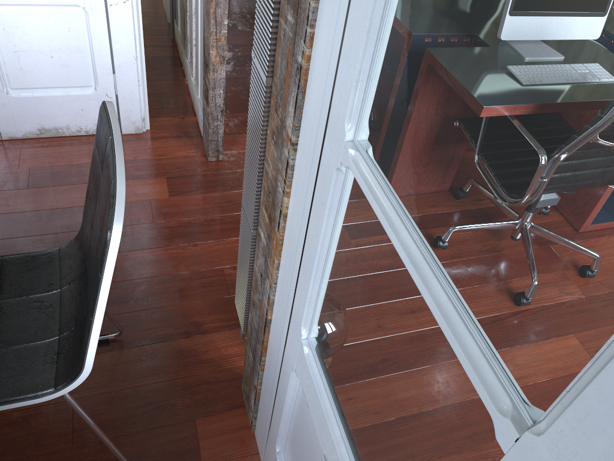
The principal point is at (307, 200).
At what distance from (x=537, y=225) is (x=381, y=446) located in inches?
17.9

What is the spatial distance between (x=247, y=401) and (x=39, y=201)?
48.8 inches

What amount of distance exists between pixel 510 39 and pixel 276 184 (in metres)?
0.66

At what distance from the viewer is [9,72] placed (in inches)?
88.7

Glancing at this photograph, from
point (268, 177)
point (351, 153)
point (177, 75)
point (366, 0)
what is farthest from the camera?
point (177, 75)

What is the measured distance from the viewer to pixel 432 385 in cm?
57

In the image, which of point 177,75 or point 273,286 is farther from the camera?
point 177,75

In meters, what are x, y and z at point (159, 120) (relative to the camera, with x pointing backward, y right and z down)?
(-2.72, -0.76, -0.41)

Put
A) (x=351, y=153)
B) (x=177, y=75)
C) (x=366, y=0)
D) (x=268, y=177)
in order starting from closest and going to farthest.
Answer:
(x=366, y=0), (x=351, y=153), (x=268, y=177), (x=177, y=75)

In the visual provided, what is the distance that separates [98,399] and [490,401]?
1450 mm

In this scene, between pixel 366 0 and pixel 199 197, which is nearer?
pixel 366 0

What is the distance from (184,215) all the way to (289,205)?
1.34 m

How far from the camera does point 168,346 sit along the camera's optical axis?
176cm

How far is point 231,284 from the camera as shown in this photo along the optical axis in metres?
1.99

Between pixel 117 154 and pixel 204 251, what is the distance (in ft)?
3.63

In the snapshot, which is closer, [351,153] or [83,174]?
[351,153]

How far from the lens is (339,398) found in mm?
865

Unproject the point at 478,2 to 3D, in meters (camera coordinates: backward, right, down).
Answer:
(-0.43, 0.14, -0.16)

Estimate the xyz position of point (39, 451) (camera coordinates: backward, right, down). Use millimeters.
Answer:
(-1465, -739, 690)

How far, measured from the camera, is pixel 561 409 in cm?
38

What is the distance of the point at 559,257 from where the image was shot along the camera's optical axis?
0.38m

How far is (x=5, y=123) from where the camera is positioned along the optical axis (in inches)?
93.9

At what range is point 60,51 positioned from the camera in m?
2.26
